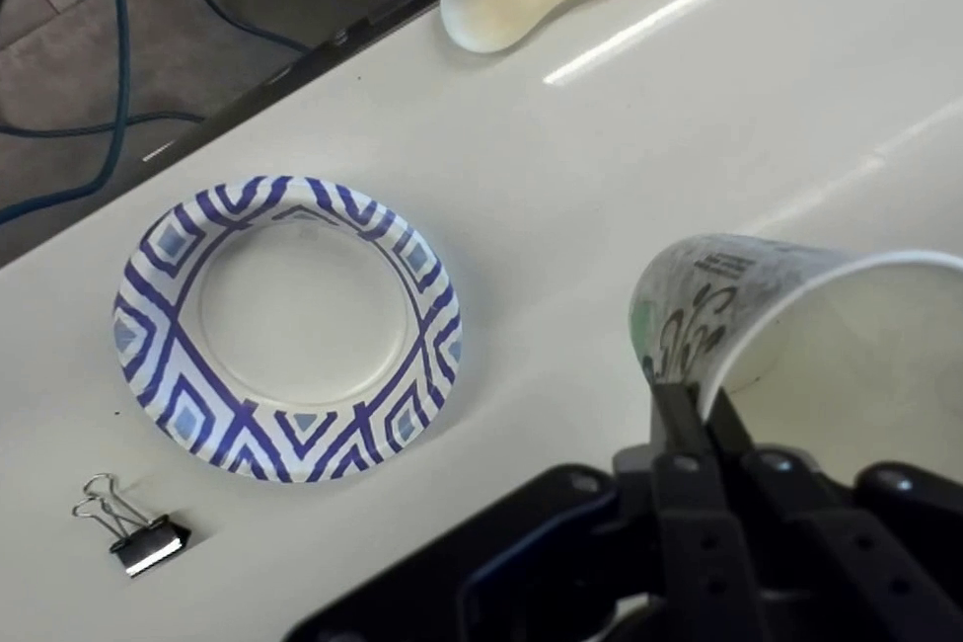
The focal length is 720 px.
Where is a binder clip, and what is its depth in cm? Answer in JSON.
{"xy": [151, 542], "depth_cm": 38.5}
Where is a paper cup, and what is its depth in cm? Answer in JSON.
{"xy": [879, 360], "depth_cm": 22.4}
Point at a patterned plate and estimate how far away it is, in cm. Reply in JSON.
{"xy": [287, 310], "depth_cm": 36.5}
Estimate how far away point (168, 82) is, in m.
1.091
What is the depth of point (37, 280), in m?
0.337
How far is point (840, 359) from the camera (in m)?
0.241
